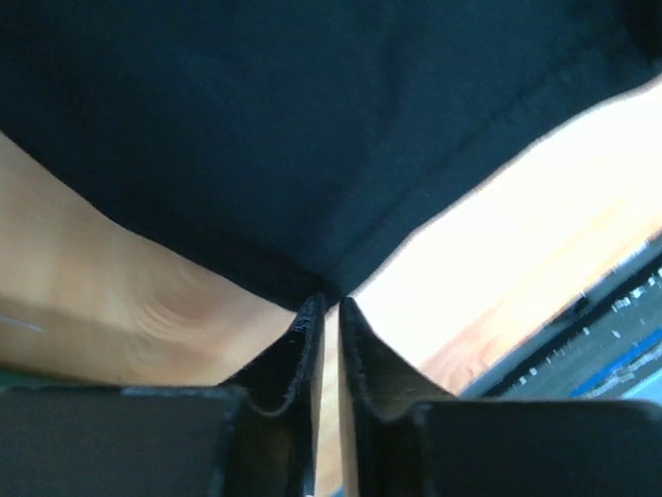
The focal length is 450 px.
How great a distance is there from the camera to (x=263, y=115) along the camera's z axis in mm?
113

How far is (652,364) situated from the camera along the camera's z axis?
29.7cm

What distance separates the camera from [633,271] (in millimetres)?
230

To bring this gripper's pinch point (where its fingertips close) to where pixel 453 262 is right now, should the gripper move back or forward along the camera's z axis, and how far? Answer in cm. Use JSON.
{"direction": "forward", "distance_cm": 2.2}

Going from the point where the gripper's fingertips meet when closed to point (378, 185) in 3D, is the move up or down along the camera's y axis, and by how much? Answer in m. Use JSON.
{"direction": "up", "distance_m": 0.038}

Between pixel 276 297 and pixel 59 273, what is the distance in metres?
0.063

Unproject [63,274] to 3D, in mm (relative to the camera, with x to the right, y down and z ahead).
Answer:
(-75, 7, 125)

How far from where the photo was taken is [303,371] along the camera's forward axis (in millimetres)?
85

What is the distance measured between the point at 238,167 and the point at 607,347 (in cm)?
25.4

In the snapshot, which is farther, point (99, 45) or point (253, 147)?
point (253, 147)

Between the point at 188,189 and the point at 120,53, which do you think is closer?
the point at 120,53

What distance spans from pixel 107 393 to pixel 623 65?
15.5 cm

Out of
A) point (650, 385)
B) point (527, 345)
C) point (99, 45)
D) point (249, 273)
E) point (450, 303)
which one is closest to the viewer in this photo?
point (99, 45)

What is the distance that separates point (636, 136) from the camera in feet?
0.512

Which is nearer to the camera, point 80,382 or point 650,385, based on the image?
point 80,382

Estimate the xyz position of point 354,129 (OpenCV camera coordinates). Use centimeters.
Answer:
(0.6, -3.2, 12.2)

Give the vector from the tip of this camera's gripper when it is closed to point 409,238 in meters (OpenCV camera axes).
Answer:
(0.027, -0.022, 0.004)

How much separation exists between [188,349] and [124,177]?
0.233 feet

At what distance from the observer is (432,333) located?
0.658 feet

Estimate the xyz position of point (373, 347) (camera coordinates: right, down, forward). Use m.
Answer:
(0.009, 0.022, 0.099)

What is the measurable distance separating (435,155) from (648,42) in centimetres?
6.8

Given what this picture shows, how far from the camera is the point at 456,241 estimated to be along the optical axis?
165mm

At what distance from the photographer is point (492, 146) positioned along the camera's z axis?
138 millimetres

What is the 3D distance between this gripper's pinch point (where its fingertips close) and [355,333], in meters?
0.044

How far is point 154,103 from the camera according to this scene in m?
0.105

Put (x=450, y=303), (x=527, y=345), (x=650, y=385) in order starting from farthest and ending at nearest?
1. (x=650, y=385)
2. (x=527, y=345)
3. (x=450, y=303)

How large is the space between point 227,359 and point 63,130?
99 millimetres
